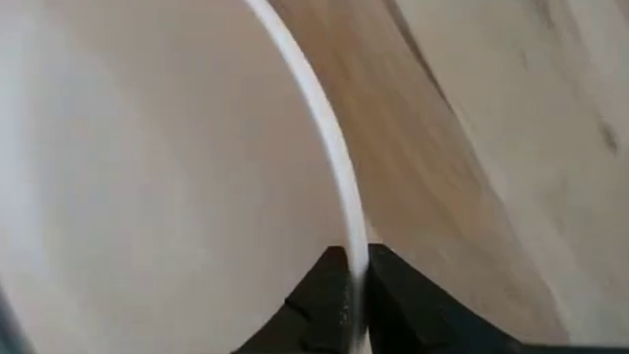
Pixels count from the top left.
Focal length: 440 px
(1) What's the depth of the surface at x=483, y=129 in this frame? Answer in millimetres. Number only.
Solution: 150
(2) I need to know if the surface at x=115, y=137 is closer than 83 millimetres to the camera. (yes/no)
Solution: No.
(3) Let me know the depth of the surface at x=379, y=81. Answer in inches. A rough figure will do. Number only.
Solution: 6
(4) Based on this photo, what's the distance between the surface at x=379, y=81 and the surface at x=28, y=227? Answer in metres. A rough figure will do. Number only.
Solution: 0.14
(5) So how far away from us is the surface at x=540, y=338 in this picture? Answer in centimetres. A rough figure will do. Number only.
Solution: 16
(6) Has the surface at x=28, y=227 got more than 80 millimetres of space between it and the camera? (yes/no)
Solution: Yes.
